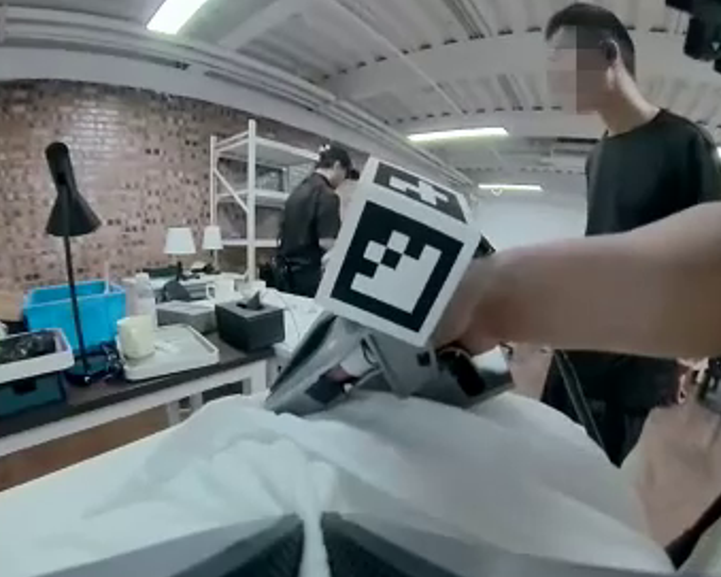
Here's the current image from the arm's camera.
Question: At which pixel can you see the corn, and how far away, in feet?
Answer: This photo doesn't show any corn.

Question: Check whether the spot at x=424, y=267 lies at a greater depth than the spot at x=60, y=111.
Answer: no

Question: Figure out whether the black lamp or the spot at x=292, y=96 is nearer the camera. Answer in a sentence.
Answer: The black lamp sits closer.

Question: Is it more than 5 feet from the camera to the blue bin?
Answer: no

